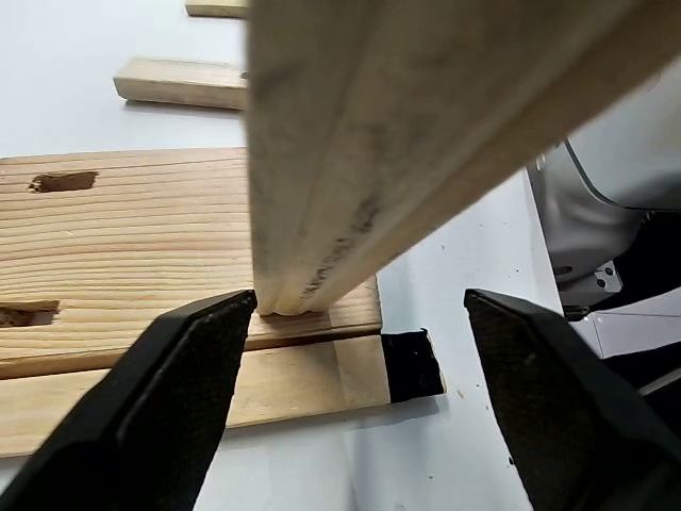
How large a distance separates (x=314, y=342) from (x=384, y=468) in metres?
0.068

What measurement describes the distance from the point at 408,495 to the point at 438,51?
0.171m

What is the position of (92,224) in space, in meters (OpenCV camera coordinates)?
(-0.135, -0.027, 0.169)

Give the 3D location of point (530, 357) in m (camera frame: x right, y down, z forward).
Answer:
(0.037, 0.017, 0.067)

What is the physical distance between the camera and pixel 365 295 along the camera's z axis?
0.545ft

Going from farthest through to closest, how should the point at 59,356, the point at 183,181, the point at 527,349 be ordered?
the point at 183,181 > the point at 59,356 > the point at 527,349

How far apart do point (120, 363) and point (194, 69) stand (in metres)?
0.262

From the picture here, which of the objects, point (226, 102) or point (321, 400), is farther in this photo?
point (226, 102)

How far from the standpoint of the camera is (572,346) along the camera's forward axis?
0.063 m

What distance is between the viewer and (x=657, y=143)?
16.2 cm

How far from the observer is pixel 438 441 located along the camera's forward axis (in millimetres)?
160

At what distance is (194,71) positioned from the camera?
9.51 inches

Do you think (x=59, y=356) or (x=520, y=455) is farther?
(x=59, y=356)

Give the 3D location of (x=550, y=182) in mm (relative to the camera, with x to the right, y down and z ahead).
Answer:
(154, -73, 250)

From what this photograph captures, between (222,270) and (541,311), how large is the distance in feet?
0.452

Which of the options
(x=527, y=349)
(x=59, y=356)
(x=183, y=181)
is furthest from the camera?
(x=183, y=181)

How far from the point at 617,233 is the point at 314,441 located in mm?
262

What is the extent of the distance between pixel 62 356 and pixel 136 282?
0.041 meters

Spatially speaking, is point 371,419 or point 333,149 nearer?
point 333,149

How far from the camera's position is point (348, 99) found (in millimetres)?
45

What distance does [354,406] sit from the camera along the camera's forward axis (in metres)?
0.151

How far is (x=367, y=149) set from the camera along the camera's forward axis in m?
0.052

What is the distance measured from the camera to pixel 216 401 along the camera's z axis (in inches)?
2.96
